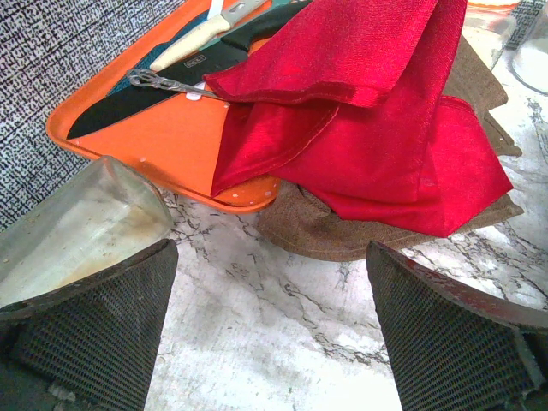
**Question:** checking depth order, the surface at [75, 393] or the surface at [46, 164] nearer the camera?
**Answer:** The surface at [75, 393].

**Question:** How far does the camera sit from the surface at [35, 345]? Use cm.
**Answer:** Approximately 6.5 centimeters.

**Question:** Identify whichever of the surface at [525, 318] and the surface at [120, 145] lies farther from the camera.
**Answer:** The surface at [120, 145].

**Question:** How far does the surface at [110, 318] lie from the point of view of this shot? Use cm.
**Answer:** Approximately 9.3 centimeters.

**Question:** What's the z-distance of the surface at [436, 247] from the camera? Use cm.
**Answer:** Approximately 24.0 centimeters.

